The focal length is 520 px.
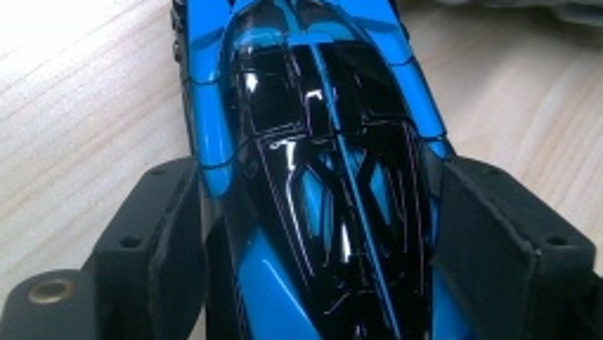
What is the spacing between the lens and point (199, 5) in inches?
5.31

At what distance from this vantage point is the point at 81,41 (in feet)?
0.548

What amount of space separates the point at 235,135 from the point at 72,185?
6.4 cm

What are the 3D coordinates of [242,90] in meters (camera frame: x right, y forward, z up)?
(-0.013, 0.108, 0.017)

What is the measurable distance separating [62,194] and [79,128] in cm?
2.2

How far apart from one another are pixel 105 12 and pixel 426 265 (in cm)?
14.1

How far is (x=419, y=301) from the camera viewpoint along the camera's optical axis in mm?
91

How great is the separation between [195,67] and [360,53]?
39mm

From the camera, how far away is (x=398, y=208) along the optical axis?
0.099 m

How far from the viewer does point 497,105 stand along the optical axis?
0.558 ft

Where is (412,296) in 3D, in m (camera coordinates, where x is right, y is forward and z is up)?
(0.019, 0.092, -0.022)

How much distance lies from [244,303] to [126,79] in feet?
0.331

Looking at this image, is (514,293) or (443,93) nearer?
(514,293)

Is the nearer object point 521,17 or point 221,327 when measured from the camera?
point 221,327

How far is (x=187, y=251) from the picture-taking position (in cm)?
8.4

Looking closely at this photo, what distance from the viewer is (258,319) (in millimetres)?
91

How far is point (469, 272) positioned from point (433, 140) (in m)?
0.037

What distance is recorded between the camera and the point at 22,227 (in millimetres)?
132

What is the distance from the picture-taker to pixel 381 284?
10.3cm

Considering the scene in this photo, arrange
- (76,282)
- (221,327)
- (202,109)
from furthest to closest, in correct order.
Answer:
(202,109), (221,327), (76,282)

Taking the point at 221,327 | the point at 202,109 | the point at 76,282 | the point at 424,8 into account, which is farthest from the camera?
the point at 424,8

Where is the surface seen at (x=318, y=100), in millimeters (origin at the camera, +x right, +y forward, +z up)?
(3, 107, 14)

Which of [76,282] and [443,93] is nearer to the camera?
[76,282]
